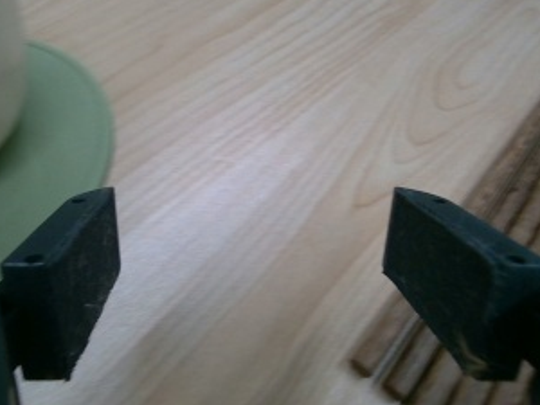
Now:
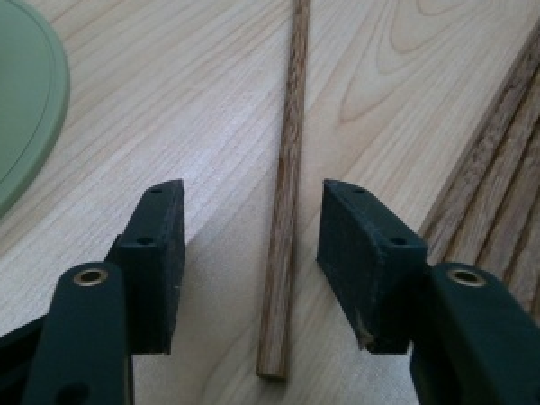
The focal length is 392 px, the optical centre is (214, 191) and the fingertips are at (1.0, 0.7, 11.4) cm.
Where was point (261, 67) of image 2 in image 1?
[287, 146]
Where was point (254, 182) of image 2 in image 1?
[272, 258]
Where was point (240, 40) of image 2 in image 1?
[270, 118]
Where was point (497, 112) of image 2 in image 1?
[499, 213]
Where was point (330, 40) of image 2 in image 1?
[351, 126]
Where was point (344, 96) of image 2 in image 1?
[361, 181]
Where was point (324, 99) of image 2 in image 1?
[342, 183]
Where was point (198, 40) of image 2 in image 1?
[232, 114]
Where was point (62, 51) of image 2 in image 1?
[110, 114]
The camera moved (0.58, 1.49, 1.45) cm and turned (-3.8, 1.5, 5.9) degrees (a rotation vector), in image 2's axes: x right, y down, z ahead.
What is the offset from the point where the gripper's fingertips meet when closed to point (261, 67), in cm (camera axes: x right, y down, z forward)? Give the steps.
Match in image 1: (287, 146)
Lens distortion: small
With the camera's turn undone = (287, 146) rotated by (3.8, -1.5, -5.9) degrees = (271, 113)
Parallax in y = 113 - 67 = 46 px
Pixels from centre = 113 - 191 = -78 px
Depth = (focal length · move down - pixels from centre · move ahead) / parallax = (392 · 1.49 - (-78) · 1.45) / 46 = (584.08 - (-113.1)) / 46 = 697.18 / 46 = 15.2 cm
Right of the camera = (x - centre x) · depth / focal length = (261 - 214) · 15.2 / 392 = 1.8 cm
Down from the camera = (y - centre y) · depth / focal length = (67 - 191) · 15.2 / 392 = -4.8 cm
Offset = (right, down, depth) - fingertips = (1.8, -4.8, 15.2) - (1.0, 0.7, 11.4) = (0.8, -5.5, 3.8) cm
Between the fingers? no
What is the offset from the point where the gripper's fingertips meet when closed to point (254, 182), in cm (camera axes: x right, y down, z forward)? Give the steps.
Match in image 1: (272, 258)
Lens distortion: small
With the camera's turn undone = (272, 258) rotated by (3.8, -1.5, -5.9) degrees = (266, 226)
Parallax in y = 226 - 182 = 44 px
Pixels from centre = 226 - 191 = 35 px
Depth = (focal length · move down - pixels from centre · move ahead) / parallax = (392 · 1.49 - 35 · 1.45) / 44 = (584.08 - 50.75) / 44 = 533.33 / 44 = 12.1 cm
Right of the camera = (x - centre x) · depth / focal length = (254 - 214) · 12.1 / 392 = 1.2 cm
Down from the camera = (y - centre y) · depth / focal length = (182 - 191) · 12.1 / 392 = -0.3 cm
Offset = (right, down, depth) - fingertips = (1.2, -0.3, 12.1) - (1.0, 0.7, 11.4) = (0.2, -1.0, 0.7) cm
Between the fingers? maybe
